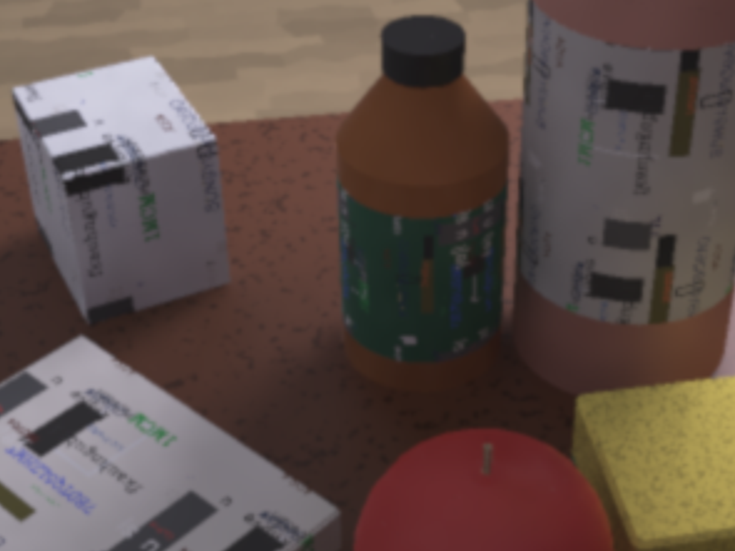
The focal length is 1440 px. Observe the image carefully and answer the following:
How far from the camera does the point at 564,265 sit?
527 millimetres

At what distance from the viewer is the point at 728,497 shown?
0.467 metres

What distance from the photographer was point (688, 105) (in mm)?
473

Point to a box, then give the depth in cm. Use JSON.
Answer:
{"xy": [123, 188], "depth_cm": 56.9}

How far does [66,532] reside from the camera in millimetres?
485

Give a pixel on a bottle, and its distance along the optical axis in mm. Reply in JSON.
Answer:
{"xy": [422, 215], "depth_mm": 511}

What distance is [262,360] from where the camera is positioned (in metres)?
0.580
